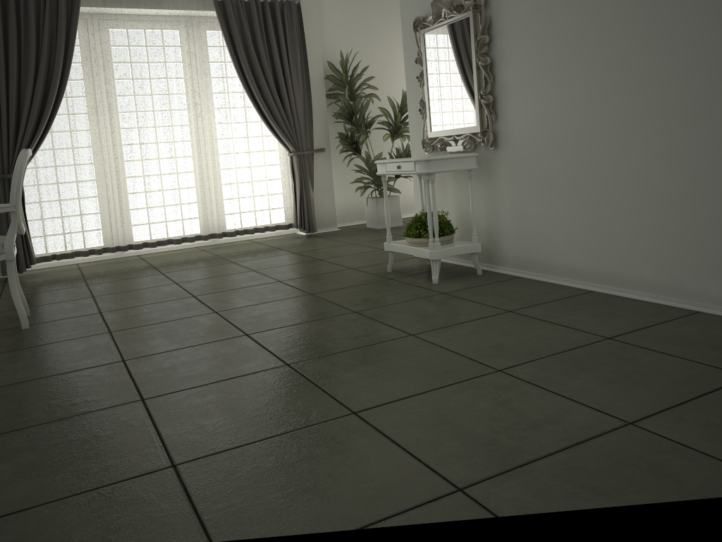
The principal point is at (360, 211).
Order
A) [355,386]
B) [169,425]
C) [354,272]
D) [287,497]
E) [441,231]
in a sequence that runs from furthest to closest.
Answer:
[354,272], [441,231], [355,386], [169,425], [287,497]

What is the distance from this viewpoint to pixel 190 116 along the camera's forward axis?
21.4ft

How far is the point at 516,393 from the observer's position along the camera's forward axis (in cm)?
211

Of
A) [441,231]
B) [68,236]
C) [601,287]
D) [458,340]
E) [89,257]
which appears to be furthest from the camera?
[89,257]

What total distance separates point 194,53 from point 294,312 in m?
3.94

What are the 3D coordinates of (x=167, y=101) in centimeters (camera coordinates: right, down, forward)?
(-197, -113, 633)

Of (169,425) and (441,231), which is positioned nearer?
(169,425)

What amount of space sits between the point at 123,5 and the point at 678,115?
17.3ft

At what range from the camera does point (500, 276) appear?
3997mm

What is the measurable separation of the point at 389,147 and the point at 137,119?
3091 mm

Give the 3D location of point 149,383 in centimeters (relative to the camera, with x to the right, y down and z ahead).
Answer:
(-86, 69, 252)

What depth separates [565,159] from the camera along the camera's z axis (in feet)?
11.6

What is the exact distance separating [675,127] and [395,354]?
1.68 meters

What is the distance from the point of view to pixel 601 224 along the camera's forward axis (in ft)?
11.0

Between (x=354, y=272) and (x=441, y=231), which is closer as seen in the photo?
(x=441, y=231)

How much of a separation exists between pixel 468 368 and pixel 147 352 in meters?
1.54

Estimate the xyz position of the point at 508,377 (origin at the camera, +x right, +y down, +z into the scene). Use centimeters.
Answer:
(54, 60, 227)

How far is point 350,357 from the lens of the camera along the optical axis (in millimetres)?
2642

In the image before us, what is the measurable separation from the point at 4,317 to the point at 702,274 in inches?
161

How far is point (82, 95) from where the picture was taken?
19.6 ft

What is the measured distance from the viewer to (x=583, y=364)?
2332mm

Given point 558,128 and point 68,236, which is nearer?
point 558,128

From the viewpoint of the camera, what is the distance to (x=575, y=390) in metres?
2.10
